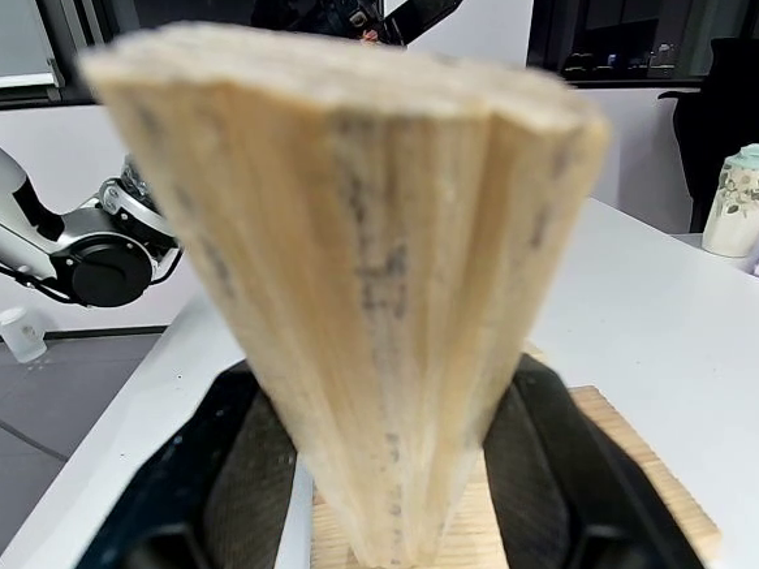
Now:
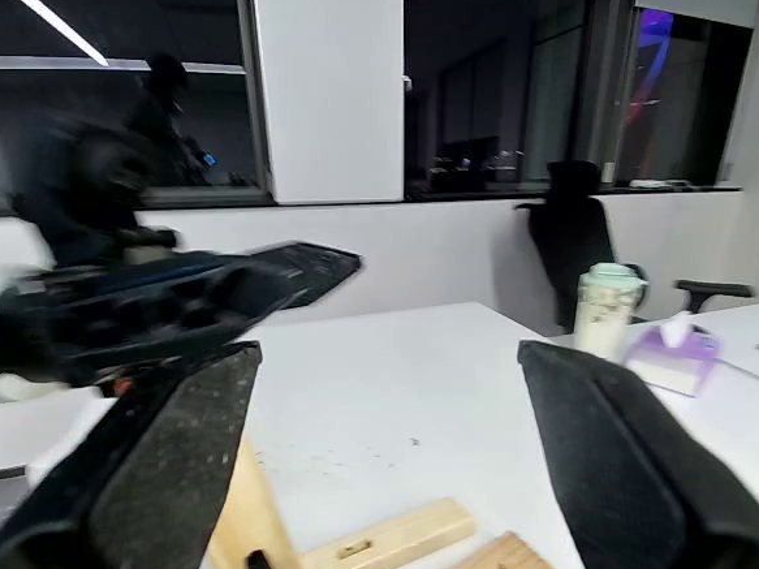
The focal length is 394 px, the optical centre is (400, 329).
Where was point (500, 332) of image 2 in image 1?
[614, 228]
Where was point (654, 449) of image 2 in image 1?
on the gripper
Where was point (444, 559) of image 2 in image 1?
hidden
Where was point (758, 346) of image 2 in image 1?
out of view
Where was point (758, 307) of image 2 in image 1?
out of view
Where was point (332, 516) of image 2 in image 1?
hidden
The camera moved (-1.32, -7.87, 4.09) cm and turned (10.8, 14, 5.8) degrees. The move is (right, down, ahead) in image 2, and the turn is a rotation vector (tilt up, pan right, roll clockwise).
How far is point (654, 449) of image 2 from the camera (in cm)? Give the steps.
In image 1: it moves with the camera, so can't triangulate
Depth: about 5.7 cm
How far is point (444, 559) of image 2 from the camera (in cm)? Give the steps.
In image 1: hidden, so can't triangulate
Depth: about 32.4 cm
